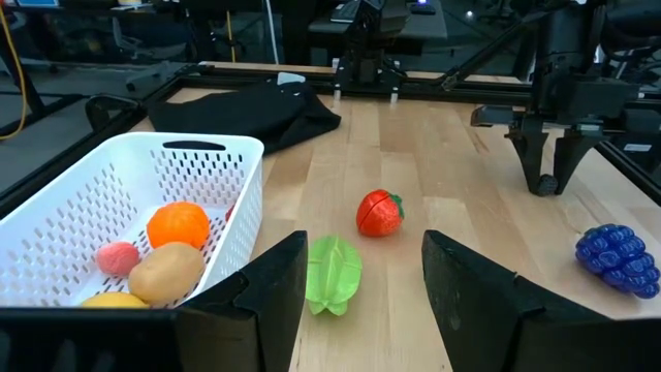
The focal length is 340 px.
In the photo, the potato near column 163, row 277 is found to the left of the gripper.
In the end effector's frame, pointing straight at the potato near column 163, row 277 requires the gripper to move down.
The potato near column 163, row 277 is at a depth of 0.24 m.
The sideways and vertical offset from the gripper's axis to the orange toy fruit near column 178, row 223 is 0.15 m left and 0.07 m down.
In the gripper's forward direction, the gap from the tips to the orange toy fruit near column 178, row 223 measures 0.16 m.
